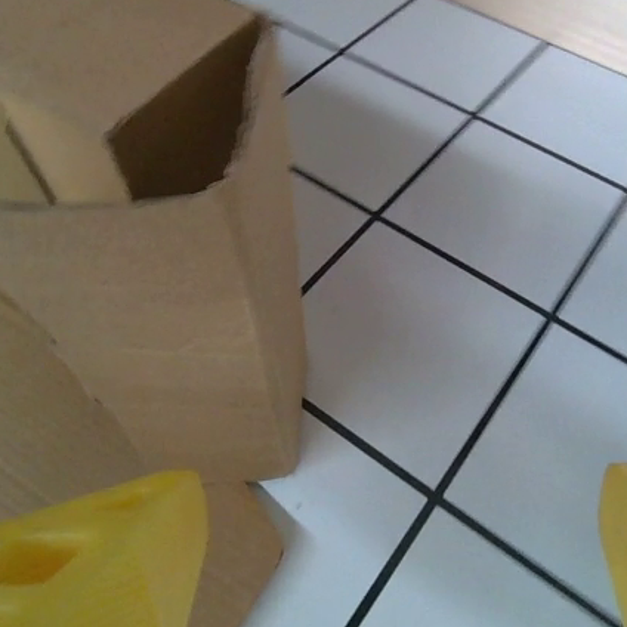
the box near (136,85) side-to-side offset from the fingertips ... left 5.0 centimeters
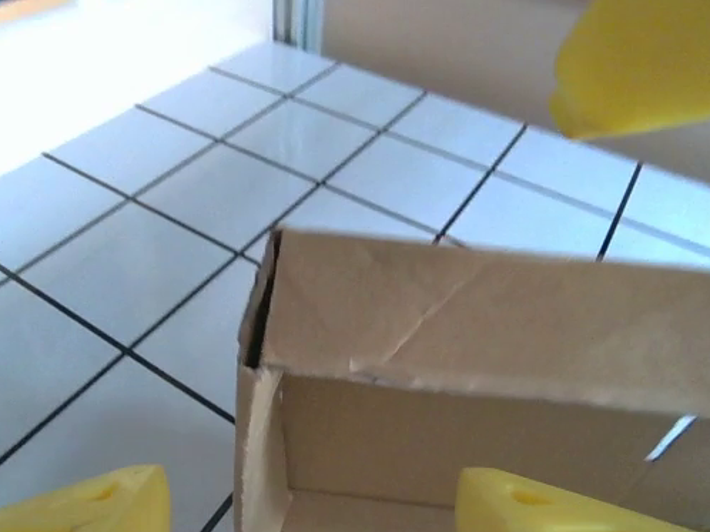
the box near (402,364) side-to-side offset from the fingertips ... right 2.0 centimeters
